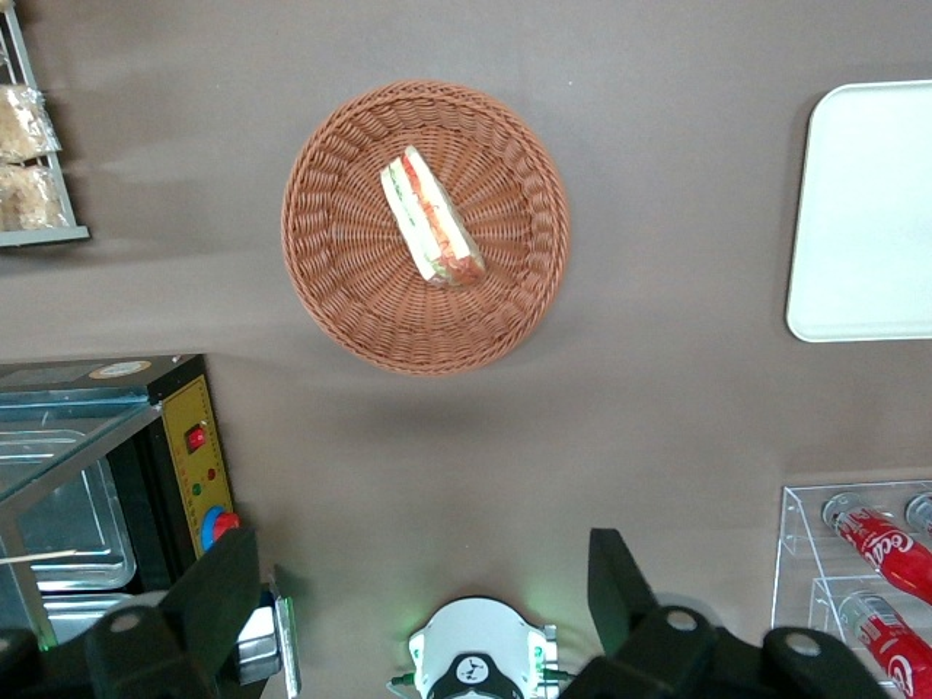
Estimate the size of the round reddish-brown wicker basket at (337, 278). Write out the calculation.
Real size ≈ 28.9 cm
Opposite edges: (425, 82), (425, 374)
Apparent size = 374 - 82 = 292 px
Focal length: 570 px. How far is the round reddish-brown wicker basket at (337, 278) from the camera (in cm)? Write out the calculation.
Depth = focal length * real size / apparent size = 570 * 28.9 / 292 = 56.4 cm
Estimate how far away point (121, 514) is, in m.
0.59
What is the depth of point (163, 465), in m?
0.59
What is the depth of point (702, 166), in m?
0.59
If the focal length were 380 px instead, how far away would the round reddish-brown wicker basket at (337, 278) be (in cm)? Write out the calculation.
Depth = focal length * real size / apparent size = 380 * 28.9 / 292 = 37.6 cm
